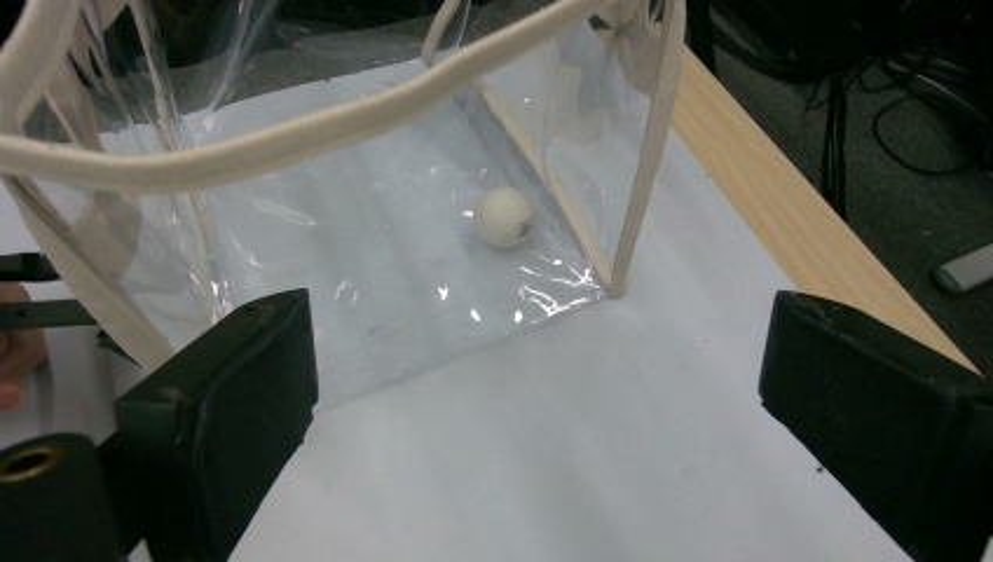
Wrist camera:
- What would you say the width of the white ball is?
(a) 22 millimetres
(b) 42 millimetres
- b
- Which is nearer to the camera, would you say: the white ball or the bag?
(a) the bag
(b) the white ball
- a
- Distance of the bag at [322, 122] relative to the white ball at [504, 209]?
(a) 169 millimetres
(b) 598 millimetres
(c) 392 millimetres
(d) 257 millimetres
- d
